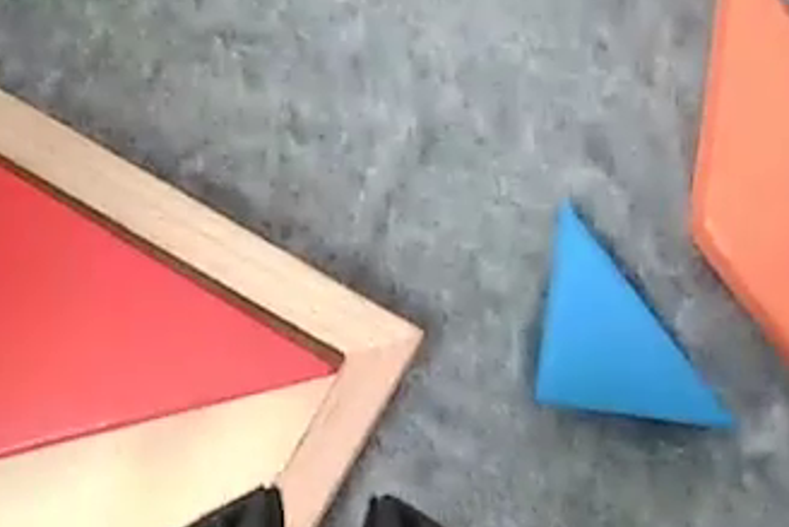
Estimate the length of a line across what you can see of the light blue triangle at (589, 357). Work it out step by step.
Actual size ≈ 2.5 cm
Edge pixels: (536, 398), (653, 309)
Apparent size = √((653 - 536)² + (398 - 309)²) = 147 px
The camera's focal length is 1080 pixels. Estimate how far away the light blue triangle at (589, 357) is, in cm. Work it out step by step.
Distance = focal length · actual size / apparent size = 1080 · 2.5 / 147 = 18.4 cm
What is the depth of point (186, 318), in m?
0.187
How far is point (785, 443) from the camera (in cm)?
19.0
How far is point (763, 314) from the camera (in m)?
0.183
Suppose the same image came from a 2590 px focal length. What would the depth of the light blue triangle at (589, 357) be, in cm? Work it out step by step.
Distance = focal length · actual size / apparent size = 2590 · 2.5 / 147 = 44.0 cm
